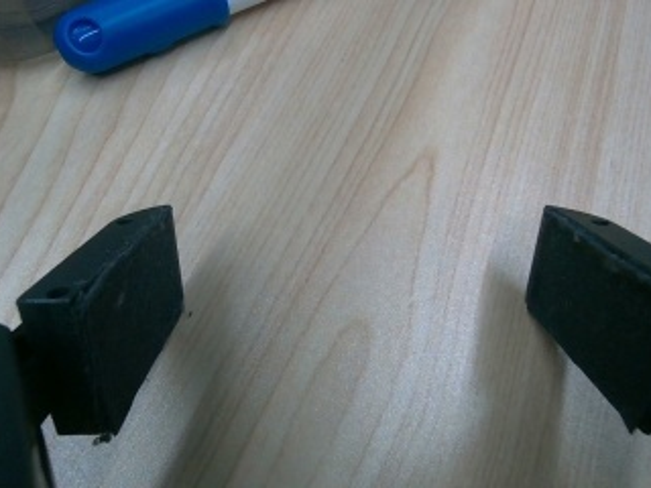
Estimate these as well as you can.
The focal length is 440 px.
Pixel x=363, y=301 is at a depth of 4.0 inches.
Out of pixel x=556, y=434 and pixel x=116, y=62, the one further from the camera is pixel x=116, y=62.
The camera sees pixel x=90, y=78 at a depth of 5.0 inches.
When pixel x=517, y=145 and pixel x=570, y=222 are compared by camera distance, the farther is pixel x=517, y=145.
